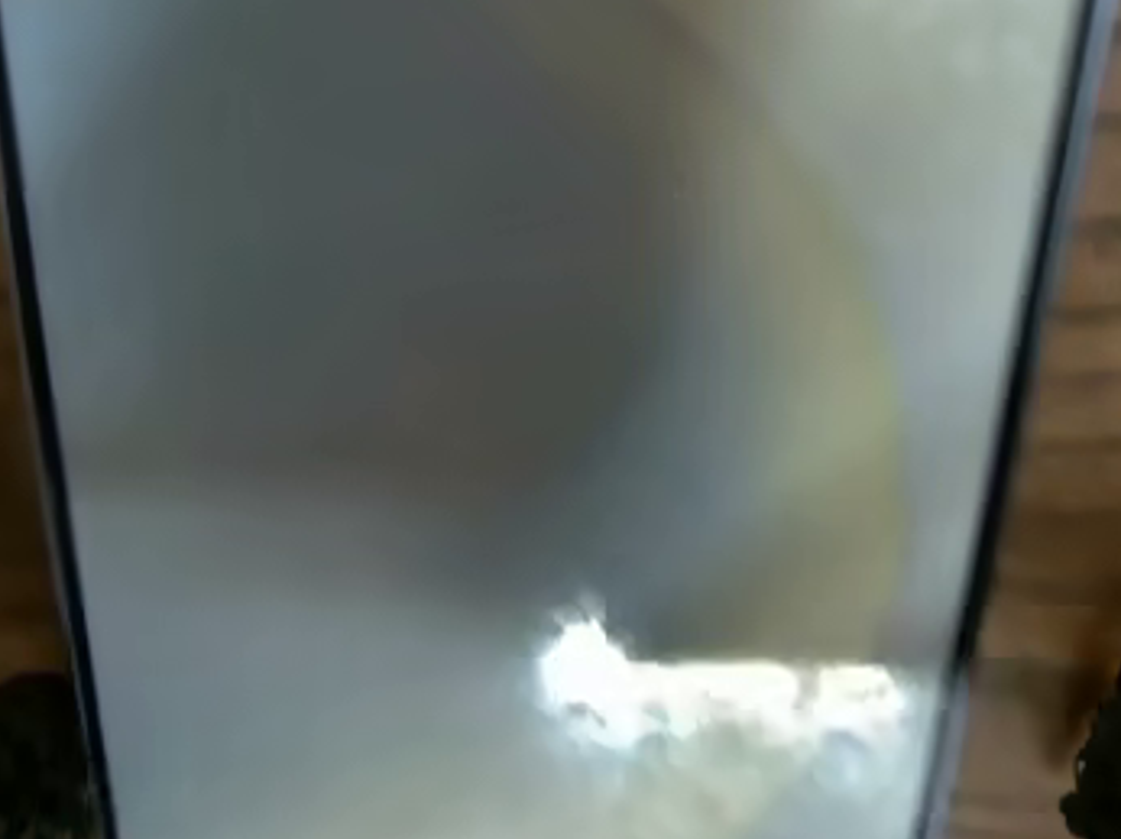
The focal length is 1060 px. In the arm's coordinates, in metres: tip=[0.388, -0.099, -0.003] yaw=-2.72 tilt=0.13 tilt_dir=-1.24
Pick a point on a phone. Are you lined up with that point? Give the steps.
Phone: at (539, 332)
Spot straight below the gripper: (597, 734)
Offset right in the image ~ -0.005 m
Offset up in the image ~ 0.041 m
Image right, in the arm's axes = (cos(yaw), sin(yaw)) = (cos(-2.72), sin(-2.72)) = (-0.912, -0.409)
Image up, in the arm's axes = (-sin(yaw), cos(yaw)) = (0.409, -0.912)
Move = offset right * image right + offset up * image up = -0.005 * (-0.912, -0.409) + 0.041 * (0.409, -0.912) = (0.021, -0.035) m
Target = tip + move = (0.388, -0.099) + (0.021, -0.035) = (0.409, -0.134) m
Length of the move = sqrt(0.021**2 + (-0.035)**2) = 0.041 m
Lined up (within 0.02 m)? 0.041 >= 0.02, so no
